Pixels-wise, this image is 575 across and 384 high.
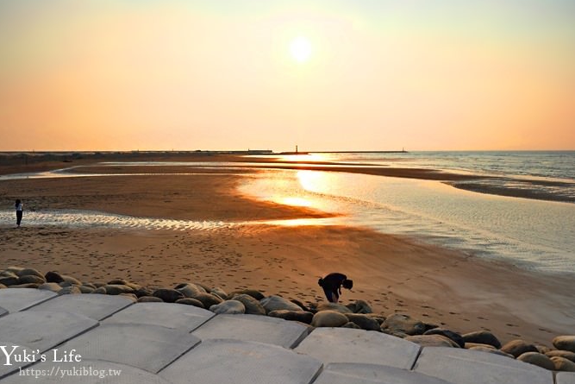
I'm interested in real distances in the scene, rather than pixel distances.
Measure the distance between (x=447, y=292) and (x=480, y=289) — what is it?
82 cm

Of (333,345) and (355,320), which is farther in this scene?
(355,320)

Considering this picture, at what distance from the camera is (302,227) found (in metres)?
15.9

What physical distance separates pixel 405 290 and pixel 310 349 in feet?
15.8

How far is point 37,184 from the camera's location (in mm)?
32698

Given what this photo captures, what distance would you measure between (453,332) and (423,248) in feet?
24.2

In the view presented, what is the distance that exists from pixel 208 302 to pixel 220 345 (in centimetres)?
185

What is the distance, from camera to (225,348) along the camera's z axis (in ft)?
14.9

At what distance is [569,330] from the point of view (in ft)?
23.0

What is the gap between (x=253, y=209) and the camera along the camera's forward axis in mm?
20563

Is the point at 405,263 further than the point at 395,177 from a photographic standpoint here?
No

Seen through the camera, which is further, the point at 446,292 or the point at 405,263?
the point at 405,263

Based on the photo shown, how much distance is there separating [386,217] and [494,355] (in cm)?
1414

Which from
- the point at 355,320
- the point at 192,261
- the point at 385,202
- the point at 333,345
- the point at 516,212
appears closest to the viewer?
the point at 333,345

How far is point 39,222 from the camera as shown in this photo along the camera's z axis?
16492mm

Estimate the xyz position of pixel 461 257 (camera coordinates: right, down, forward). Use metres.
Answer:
(4.80, 1.81, 11.80)

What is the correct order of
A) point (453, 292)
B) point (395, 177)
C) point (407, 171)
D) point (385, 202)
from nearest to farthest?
point (453, 292), point (385, 202), point (395, 177), point (407, 171)

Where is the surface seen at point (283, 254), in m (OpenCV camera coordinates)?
(-0.12, 1.71, 11.80)

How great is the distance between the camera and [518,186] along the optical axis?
34.3 meters

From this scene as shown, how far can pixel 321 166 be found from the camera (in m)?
77.0

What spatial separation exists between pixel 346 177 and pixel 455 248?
34572mm

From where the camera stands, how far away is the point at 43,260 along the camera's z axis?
10630 mm

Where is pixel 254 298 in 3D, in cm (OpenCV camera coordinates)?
(-55, 177, 714)
